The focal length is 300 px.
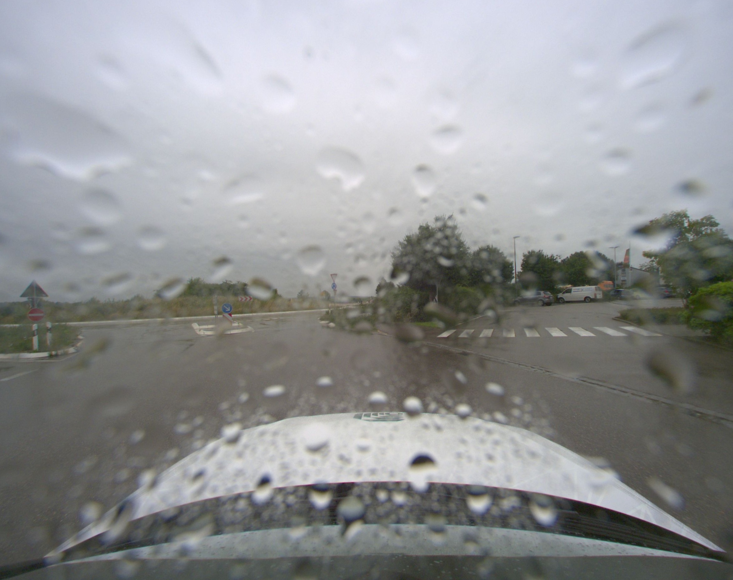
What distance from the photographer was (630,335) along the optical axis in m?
8.88

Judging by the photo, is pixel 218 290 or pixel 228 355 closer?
pixel 228 355

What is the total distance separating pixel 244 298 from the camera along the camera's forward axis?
35.5m

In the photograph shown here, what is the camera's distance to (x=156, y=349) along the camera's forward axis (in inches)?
491

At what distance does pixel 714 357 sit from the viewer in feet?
19.8

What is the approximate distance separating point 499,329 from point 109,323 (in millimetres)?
33632

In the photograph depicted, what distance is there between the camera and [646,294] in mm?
37342

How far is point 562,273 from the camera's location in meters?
36.7

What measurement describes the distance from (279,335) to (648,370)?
14051 mm

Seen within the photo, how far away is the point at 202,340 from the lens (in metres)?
17.3

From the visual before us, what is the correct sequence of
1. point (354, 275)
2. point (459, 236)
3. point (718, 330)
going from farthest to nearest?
1. point (354, 275)
2. point (459, 236)
3. point (718, 330)

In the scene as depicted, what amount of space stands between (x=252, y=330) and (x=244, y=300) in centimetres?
1775

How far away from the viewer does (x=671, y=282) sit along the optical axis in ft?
38.6

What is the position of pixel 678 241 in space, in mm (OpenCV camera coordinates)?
(12182, -1878, 11508)

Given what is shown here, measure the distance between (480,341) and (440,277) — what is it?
7.43 meters

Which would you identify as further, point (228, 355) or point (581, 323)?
point (581, 323)

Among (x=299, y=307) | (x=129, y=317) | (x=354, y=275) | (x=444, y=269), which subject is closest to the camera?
(x=444, y=269)

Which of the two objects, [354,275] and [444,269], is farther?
[354,275]

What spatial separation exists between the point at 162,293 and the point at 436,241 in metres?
46.5

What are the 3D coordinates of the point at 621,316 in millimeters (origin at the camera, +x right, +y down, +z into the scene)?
(11847, 1207, 13670)

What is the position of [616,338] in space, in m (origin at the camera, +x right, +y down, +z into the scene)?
(7.32, 1.40, 8.58)

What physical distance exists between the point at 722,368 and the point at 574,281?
42.6 meters

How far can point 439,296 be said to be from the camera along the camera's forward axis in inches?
802
